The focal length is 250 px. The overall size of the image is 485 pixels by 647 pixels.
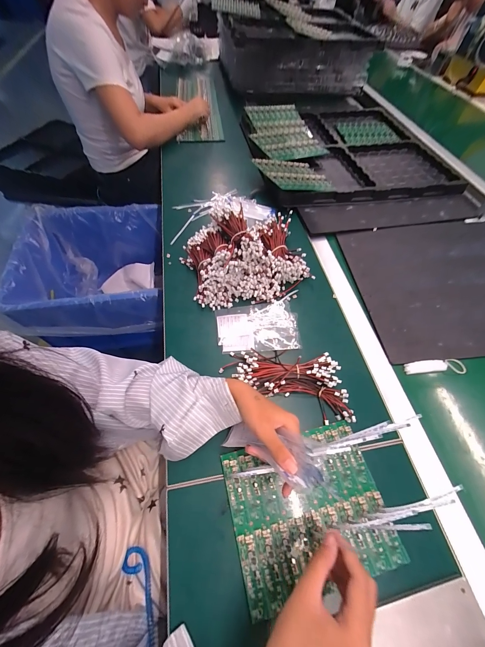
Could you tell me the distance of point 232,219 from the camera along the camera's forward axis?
487mm

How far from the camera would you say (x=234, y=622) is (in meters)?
0.27

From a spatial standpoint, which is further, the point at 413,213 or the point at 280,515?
the point at 413,213

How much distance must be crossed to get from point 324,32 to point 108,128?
0.85 meters

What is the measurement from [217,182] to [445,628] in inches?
35.98

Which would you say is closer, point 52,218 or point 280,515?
point 280,515

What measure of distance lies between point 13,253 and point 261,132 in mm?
832

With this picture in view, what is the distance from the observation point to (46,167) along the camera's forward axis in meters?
1.15

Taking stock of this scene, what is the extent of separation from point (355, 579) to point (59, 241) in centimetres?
113.3

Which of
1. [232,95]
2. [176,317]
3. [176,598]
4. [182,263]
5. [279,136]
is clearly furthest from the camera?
[232,95]

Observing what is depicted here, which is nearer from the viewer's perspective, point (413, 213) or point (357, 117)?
point (413, 213)

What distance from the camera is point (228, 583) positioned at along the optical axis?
0.29 meters

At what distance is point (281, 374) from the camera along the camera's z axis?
15.85 inches

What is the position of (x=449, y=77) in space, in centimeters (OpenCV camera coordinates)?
(96.1, -114.2, 113.9)

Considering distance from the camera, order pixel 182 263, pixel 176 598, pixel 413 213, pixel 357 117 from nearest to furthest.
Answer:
pixel 176 598
pixel 182 263
pixel 413 213
pixel 357 117

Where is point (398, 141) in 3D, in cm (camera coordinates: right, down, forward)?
(50.1, -58.1, 78.5)

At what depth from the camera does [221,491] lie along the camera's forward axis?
0.33 metres

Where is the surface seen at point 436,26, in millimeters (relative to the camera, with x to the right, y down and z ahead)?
(1040, -1592, 1315)

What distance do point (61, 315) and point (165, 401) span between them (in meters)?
0.52

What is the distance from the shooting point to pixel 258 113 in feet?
2.62

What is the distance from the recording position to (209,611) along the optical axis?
0.898ft

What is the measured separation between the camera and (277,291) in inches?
19.15

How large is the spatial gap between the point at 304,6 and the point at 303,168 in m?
0.93
